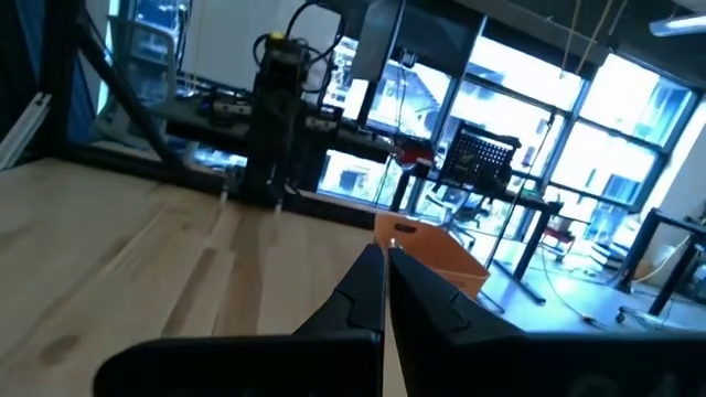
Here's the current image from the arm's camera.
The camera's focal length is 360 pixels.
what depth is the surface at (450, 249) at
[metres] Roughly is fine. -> Around 0.6 m.
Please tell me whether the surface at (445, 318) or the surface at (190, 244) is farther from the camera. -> The surface at (190, 244).
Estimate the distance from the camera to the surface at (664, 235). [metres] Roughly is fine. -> Around 4.0 m.
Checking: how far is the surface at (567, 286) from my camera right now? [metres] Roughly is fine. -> Around 3.5 m.
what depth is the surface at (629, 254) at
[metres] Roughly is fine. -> Around 3.9 m.
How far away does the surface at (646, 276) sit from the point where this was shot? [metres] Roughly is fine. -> Around 4.0 m.
